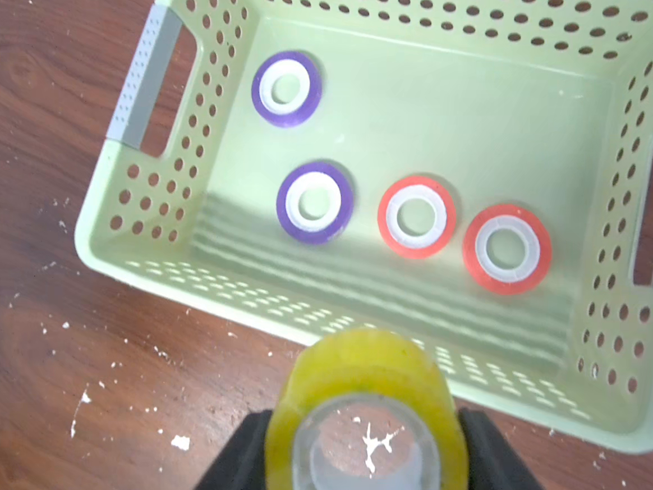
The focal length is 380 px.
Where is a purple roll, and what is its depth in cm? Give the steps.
Location: (316, 175)
Endpoints: (286, 231), (343, 174)
Size in the image = √((343 − 286)² + (231 − 174)²) = 81 px
Real size ≈ 5.7 cm
Depth = focal length × real size ÷ size in the image = 380 × 5.7 ÷ 81 = 26.7 cm
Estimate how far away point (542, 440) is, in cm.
23.3
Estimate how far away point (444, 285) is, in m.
0.256
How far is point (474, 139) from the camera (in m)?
0.272
